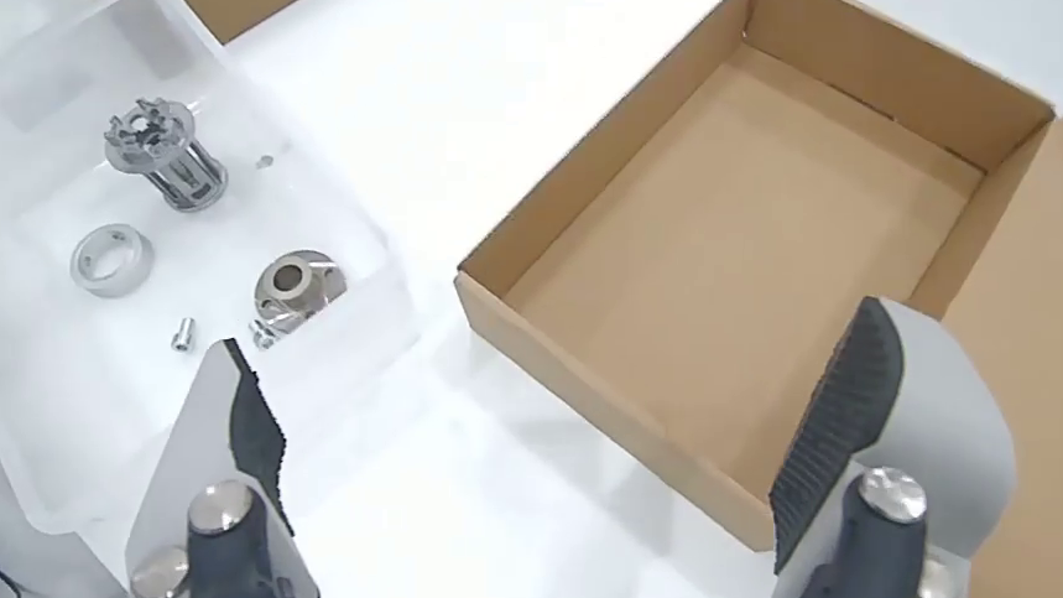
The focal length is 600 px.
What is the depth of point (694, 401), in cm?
33.9
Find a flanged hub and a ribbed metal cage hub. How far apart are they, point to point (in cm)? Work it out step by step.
Flanged hub: at (295, 281), depth: about 36.7 cm
Ribbed metal cage hub: at (160, 151), depth: about 35.5 cm
Difference across the image: about 11.3 cm
Depth difference = 36.7 - 35.5 = 1.2 cm
Straight-line distance = sqrt(difference across the image^2 + depth difference^2) = sqrt(11.3^2 + 1.2^2) = 11.4 cm
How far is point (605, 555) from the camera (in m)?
0.307
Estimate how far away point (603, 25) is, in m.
0.461
